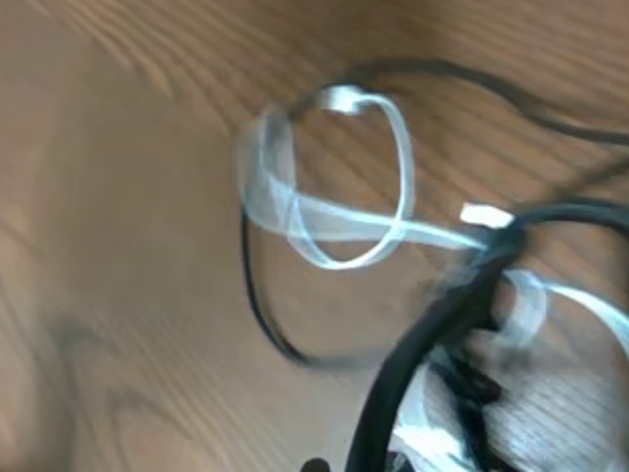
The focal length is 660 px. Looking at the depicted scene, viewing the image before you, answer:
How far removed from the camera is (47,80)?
2.028 feet

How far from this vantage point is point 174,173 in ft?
1.56

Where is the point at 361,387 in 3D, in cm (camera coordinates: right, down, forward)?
(2.5, 8.1, 34.6)

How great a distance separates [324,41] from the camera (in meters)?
0.40

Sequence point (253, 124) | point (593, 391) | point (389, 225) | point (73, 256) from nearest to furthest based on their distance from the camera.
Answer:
point (593, 391) < point (389, 225) < point (253, 124) < point (73, 256)

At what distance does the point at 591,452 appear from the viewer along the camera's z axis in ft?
0.87

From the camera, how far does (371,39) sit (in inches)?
14.88

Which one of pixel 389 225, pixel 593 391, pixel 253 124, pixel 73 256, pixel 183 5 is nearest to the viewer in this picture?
pixel 593 391

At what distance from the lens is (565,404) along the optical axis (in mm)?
276

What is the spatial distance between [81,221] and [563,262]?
39.8 centimetres

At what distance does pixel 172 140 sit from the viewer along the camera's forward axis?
19.03 inches

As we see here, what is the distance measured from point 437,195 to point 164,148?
235 mm

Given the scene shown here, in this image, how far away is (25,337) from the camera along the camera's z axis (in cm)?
58.5

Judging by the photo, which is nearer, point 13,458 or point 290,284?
point 290,284

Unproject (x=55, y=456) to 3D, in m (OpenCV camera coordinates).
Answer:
(-0.209, 0.179, 0.529)

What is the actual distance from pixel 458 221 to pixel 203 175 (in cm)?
20.0

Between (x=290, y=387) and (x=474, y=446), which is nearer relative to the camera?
(x=474, y=446)

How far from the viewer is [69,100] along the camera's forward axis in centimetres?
58.8

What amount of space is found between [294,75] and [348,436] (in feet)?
0.71

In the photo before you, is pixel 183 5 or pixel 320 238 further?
pixel 183 5

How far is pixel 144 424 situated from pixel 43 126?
0.994 feet

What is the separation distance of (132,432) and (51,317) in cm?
14.8

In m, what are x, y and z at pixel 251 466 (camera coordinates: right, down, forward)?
(-0.037, 0.139, 0.389)
